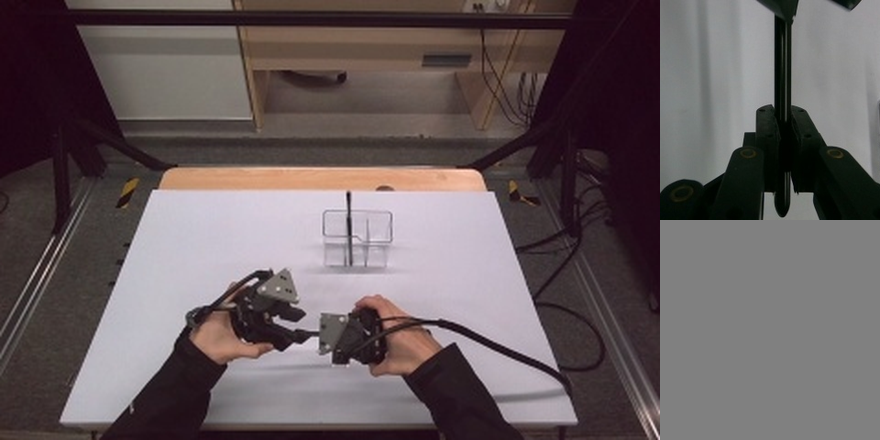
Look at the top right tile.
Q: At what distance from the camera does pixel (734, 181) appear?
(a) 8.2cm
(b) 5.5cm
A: b
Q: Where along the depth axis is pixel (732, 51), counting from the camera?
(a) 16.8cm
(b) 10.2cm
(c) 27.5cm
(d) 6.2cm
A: a
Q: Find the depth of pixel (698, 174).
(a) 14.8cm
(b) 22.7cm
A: a
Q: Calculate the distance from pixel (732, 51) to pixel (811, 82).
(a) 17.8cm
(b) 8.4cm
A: b
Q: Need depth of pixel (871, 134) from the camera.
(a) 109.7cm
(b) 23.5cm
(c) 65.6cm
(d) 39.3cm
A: b
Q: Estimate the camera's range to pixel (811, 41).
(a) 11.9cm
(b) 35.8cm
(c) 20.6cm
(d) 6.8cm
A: c
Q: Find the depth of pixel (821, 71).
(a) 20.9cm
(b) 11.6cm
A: a
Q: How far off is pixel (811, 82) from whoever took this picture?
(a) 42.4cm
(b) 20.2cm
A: b
